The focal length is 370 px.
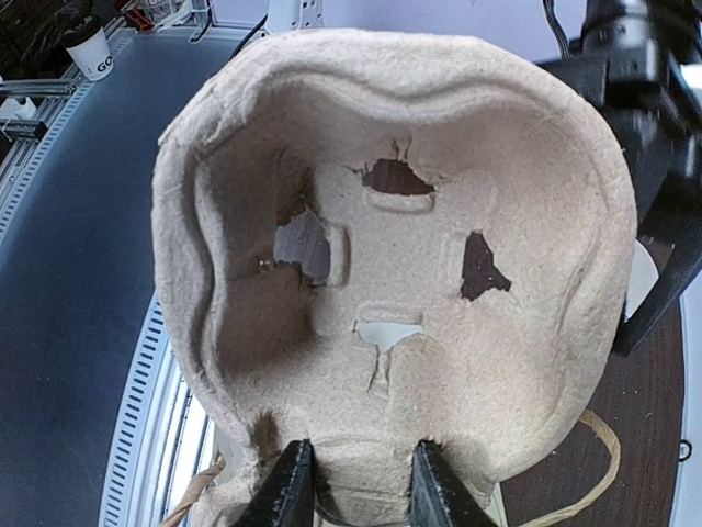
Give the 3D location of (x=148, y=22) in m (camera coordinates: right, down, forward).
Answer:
(-0.451, -0.516, 0.605)

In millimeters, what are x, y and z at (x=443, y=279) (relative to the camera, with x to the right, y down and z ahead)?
(26, 5, 108)

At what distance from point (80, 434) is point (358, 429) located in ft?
1.504

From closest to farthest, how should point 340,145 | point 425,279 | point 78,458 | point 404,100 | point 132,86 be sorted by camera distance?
point 404,100
point 340,145
point 425,279
point 78,458
point 132,86

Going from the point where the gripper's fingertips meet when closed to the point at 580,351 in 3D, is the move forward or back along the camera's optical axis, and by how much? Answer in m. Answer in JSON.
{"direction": "back", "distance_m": 0.022}

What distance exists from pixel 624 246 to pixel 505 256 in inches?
1.35

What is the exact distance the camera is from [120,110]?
519 millimetres

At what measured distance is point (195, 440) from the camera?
362mm

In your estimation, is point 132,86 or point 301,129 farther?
point 132,86

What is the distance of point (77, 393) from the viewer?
356 mm

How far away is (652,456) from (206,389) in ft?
2.103

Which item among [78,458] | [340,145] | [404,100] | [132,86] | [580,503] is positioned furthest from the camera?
[132,86]

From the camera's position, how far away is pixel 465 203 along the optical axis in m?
0.095

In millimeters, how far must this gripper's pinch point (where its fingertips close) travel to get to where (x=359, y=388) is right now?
21

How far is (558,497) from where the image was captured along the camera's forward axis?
1.208 ft

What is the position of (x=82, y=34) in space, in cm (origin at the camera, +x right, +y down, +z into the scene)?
(-48.1, -39.7, 44.5)

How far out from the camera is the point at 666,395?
1.411 ft

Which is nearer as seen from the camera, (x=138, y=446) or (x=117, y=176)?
(x=138, y=446)

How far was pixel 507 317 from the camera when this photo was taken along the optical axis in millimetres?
94

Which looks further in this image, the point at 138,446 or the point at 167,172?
the point at 138,446

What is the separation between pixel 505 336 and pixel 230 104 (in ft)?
0.285

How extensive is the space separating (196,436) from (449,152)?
413mm

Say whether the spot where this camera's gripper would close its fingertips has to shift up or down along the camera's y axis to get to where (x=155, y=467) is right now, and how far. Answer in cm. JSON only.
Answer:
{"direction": "down", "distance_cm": 18.4}

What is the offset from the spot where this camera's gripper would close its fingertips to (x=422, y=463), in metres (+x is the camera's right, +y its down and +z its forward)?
(0.014, -0.006, -0.013)

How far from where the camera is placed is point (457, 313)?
10.8 cm

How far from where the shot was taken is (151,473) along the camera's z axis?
0.338 m
